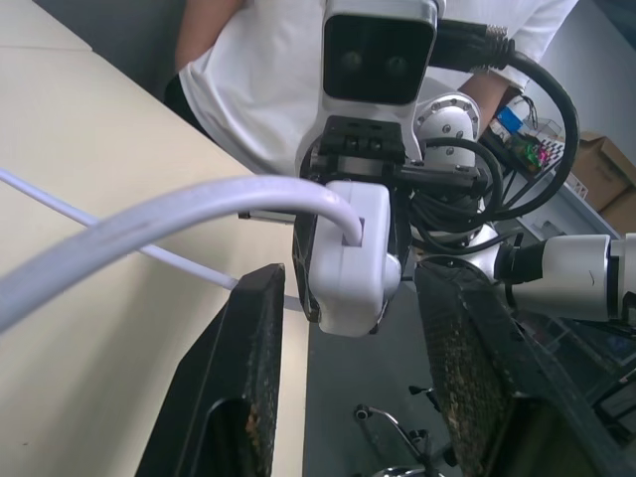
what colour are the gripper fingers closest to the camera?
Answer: black
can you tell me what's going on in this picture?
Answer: a robot arm's gripper is holding a small white block with a pale cable attached near the edge of a table, with a person and some clutter behind it.
Out of the spot seen at (x=353, y=253) and the white shirt seen at (x=249, y=70), which one is the farther away?
Answer: Looks like the white shirt.
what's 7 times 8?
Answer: 56
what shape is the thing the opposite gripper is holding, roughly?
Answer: a rounded rectangular block
